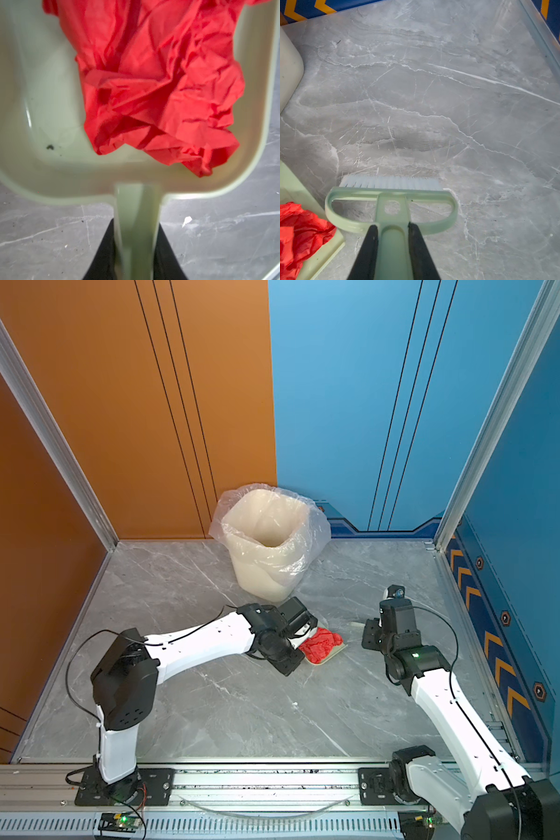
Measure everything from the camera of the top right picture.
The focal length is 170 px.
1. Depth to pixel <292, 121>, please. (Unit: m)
0.279
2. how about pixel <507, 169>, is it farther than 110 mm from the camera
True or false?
True
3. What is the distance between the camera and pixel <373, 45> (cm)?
33.8
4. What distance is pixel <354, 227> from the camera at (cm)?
9.8
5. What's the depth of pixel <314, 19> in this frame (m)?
0.370
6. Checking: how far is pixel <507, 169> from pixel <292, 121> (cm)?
36.4
